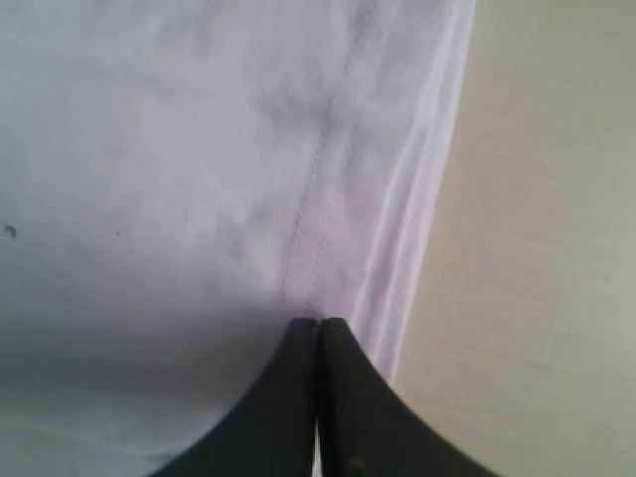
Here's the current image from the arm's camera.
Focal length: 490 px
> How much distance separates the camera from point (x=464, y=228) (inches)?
5.1 inches
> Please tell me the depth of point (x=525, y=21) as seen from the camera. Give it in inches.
4.9 inches
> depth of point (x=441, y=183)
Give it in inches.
5.1 inches
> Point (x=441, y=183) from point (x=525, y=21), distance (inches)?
1.8 inches
